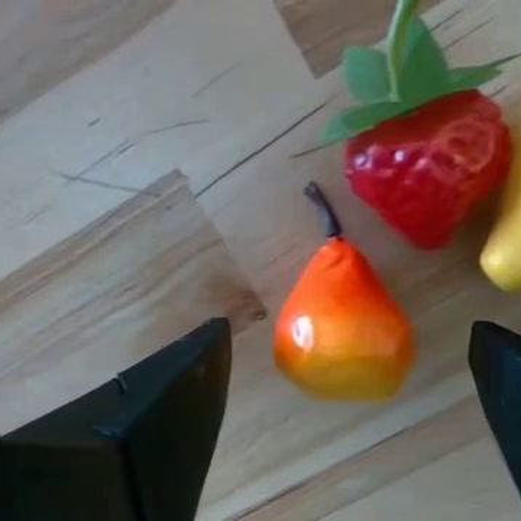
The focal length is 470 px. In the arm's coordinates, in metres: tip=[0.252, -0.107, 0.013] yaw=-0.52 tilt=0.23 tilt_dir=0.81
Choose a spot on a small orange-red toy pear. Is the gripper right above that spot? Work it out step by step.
Small orange-red toy pear: pixel (342, 345)
Where the gripper would land: (348, 345)
Error right in the image ≈ -0.002 m
Error up in the image ≈ 0.004 m
Image right, in the arm's axes = (cos(yaw), sin(yaw)) = (cos(-0.52), sin(-0.52)) = (0.868, -0.497)
Image up, in the arm's axes = (-sin(yaw), cos(yaw)) = (0.497, 0.868)
Move = error right * image right + error up * image up = -0.002 * (0.868, -0.497) + 0.004 * (0.497, 0.868) = (0.000, 0.004) m
Target = tip + move = (0.252, -0.107) + (0.000, 0.004) = (0.252, -0.103) m
Length of the move = sqrt(0.000^2 + 0.004^2) = 0.004 m
Lined up (within 0.02 m)? 0.004 < 0.02, so yes
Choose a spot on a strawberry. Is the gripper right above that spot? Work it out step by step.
Strawberry: pixel (426, 135)
Where the gripper would land: (348, 345)
Error right in the image ≈ 0.011 m
Error up in the image ≈ 0.044 m
Image right, in the arm's axes = (cos(yaw), sin(yaw)) = (cos(-0.52), sin(-0.52)) = (0.868, -0.497)
Image up, in the arm's axes = (-sin(yaw), cos(yaw)) = (0.497, 0.868)
Move = error right * image right + error up * image up = 0.011 * (0.868, -0.497) + 0.044 * (0.497, 0.868) = (0.031, 0.033) m
Target = tip + move = (0.252, -0.107) + (0.031, 0.033) = (0.283, -0.074) m
Length of the move = sqrt(0.031^2 + 0.033^2) = 0.045 m
Lined up (within 0.02 m)? 0.045 >= 0.02, so no
